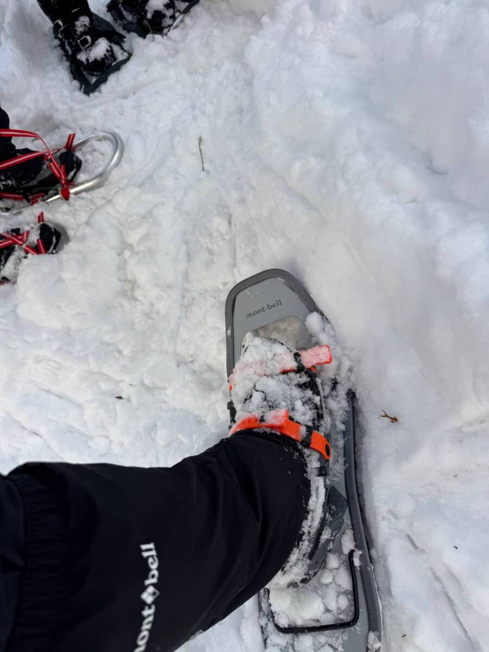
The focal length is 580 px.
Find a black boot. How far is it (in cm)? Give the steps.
Pixel: (298, 419)
Endpoints: (270, 339), (317, 570)
Span in pixels = √((317 − 270)² + (570 − 339)²) = 236 px
Physical span ≈ 28.0 cm
Depth = focal length × physical span / span in pixels = 580 × 28.0 / 236 = 68.8 cm
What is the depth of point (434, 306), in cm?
60.1
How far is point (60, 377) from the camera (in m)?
0.84
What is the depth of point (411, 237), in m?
0.61
